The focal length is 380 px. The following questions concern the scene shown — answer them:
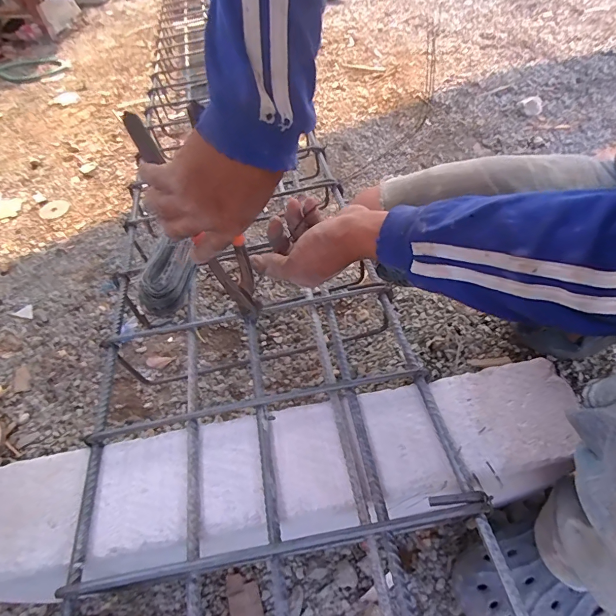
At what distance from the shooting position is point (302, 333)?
0.698 meters

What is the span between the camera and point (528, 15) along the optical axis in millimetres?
1614

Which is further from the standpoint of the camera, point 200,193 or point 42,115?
point 42,115

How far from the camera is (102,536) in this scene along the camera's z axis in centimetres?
32.6

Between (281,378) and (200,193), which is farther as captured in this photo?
(281,378)

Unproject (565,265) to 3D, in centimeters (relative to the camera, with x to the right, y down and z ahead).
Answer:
(16.7, -2.8, 24.9)

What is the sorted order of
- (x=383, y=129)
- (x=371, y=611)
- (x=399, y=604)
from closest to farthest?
1. (x=399, y=604)
2. (x=371, y=611)
3. (x=383, y=129)

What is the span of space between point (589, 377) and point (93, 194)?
47.47 inches

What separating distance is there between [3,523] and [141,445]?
0.409ft

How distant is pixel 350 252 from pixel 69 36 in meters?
2.516

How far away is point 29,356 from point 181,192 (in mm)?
610

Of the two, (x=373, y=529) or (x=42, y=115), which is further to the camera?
(x=42, y=115)

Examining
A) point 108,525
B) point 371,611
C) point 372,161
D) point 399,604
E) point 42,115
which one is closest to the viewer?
point 399,604

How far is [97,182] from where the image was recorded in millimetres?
1105

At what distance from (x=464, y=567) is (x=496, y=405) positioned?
0.656 feet

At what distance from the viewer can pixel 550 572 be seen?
39.8cm

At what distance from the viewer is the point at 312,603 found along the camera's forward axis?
17.74 inches

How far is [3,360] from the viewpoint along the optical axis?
706 mm

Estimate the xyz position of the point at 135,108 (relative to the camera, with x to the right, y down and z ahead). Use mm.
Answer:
(-639, -737, 1419)

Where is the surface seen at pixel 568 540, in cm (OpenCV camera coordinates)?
(20.2, 18.1, 29.8)

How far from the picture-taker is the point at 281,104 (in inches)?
9.65

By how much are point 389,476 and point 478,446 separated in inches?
3.36

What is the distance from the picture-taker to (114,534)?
32.7 centimetres
